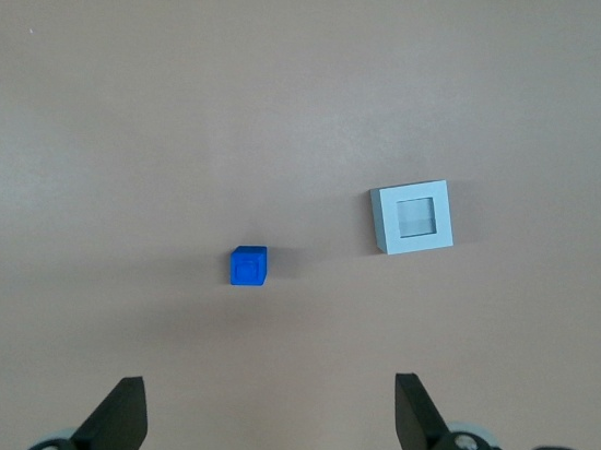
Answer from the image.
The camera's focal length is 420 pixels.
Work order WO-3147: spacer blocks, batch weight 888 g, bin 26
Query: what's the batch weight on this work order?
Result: 888 g
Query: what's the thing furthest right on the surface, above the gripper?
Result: It's a light blue block with a square recess in its face.
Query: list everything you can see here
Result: two blocks, a plain surface, gripper fingers
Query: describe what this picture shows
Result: Two blue blocks of different shades sit on a plain beige-grey surface, with dark gripper fingers at the bottom edge.
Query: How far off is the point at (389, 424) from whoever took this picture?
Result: Approximately 67.7 centimetres
